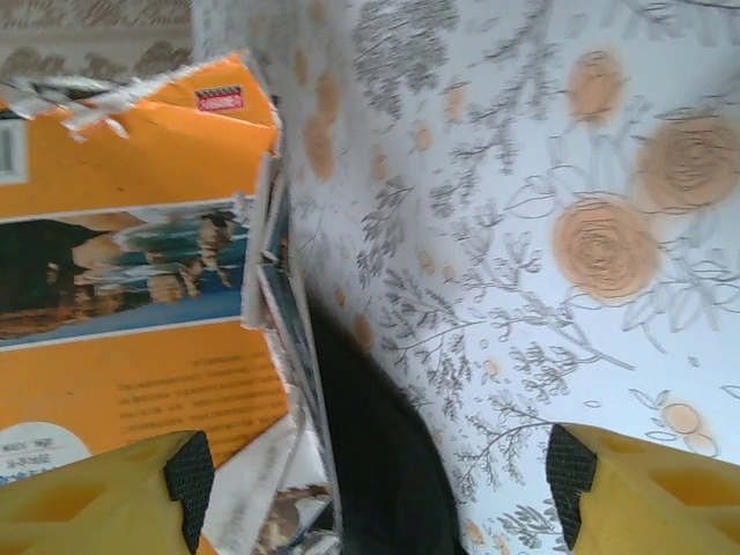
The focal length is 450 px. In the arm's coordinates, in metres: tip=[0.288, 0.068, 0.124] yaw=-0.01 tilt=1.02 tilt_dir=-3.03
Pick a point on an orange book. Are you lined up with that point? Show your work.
Orange book: pixel (127, 347)
Going straight down, the gripper lands at: (676, 286)
Offset right in the picture ≈ -0.123 m
Offset up in the picture ≈ -0.039 m
Picture right, in the arm's axes = (cos(yaw), sin(yaw)) = (cos(-0.01), sin(-0.01)) = (1.000, -0.010)
Picture up, in the arm's axes = (-sin(yaw), cos(yaw)) = (0.010, 1.000)
Move = offset right · picture right + offset up · picture up = -0.123 · (1.000, -0.010) + (-0.039) · (0.010, 1.000) = (-0.123, -0.038) m
Goal = tip + move = (0.288, 0.068) + (-0.123, -0.038) = (0.165, 0.030) m
Length of the move = √((-0.123)² + (-0.038)²) = 0.129 m
Lined up (within 0.02 m)? 0.129 ≥ 0.02, so no
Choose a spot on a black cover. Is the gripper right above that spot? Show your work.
Black cover: pixel (399, 511)
Going straight down, the gripper lands at: (676, 286)
Offset right in the picture ≈ -0.092 m
Offset up in the picture ≈ -0.216 m
Picture right, in the arm's axes = (cos(yaw), sin(yaw)) = (cos(-0.01), sin(-0.01)) = (1.000, -0.010)
Picture up, in the arm's axes = (-sin(yaw), cos(yaw)) = (0.010, 1.000)
Move = offset right · picture right + offset up · picture up = -0.092 · (1.000, -0.010) + (-0.216) · (0.010, 1.000) = (-0.094, -0.215) m
Goal = tip + move = (0.288, 0.068) + (-0.094, -0.215) = (0.194, -0.147) m
Length of the move = √((-0.094)² + (-0.215)²) = 0.235 m
Lined up (within 0.02 m)? 0.235 ≥ 0.02, so no
